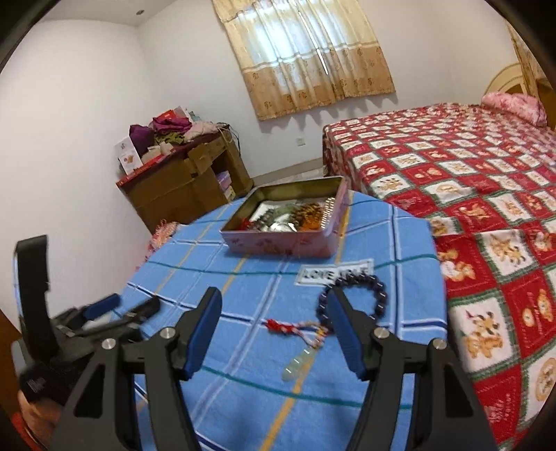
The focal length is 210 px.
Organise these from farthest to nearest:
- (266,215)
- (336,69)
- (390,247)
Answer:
(336,69) → (266,215) → (390,247)

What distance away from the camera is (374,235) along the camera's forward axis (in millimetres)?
263

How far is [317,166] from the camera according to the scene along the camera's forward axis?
2.227 m

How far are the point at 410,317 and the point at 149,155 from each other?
5.286ft

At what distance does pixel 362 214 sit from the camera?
31.3 centimetres

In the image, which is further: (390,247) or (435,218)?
(435,218)

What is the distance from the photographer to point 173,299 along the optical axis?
33.0 cm

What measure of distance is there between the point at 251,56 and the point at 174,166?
1451mm

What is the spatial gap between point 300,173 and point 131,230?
1769mm

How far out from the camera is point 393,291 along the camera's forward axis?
190mm

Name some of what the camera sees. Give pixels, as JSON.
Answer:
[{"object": "tassel cord", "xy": [295, 328]}, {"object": "red checked cover", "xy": [468, 194]}, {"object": "bracelet", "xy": [361, 298]}]

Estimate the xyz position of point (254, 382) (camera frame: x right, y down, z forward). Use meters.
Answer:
(-0.016, 0.142, 0.172)

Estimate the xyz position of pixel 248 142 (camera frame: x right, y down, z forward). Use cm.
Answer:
(-24.9, -102.2, 215.3)

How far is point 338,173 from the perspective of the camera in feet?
3.711

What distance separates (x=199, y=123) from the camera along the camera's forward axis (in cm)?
153.4

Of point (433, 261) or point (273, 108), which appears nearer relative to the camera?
point (433, 261)

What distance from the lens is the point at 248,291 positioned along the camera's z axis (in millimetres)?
290

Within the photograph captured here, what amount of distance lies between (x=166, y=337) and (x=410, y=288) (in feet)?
0.701
